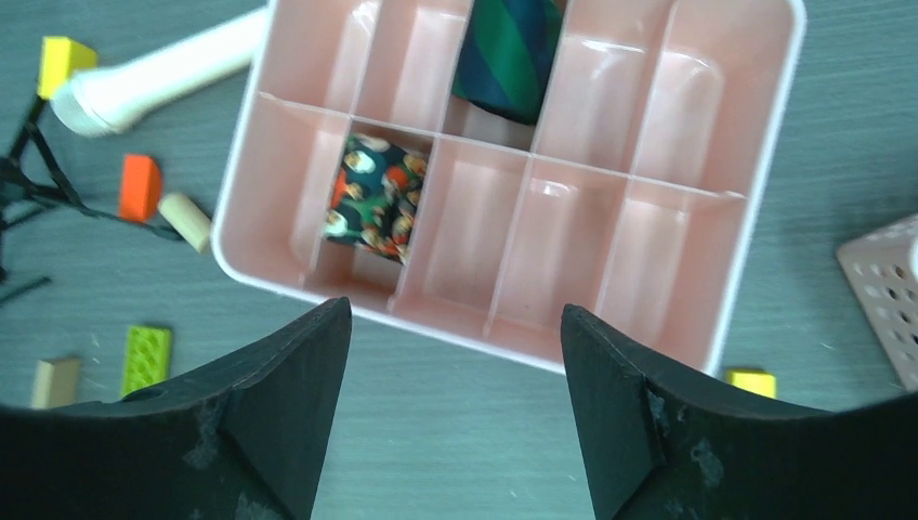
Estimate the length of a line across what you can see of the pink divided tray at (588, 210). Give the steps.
Real size ≈ 31.3 cm
Opposite edges: (224, 179), (762, 186)
Apparent size = √((762 − 224)² + (186 − 179)²) = 538 px
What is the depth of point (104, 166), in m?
0.41
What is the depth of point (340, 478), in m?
0.37
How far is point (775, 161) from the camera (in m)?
0.32
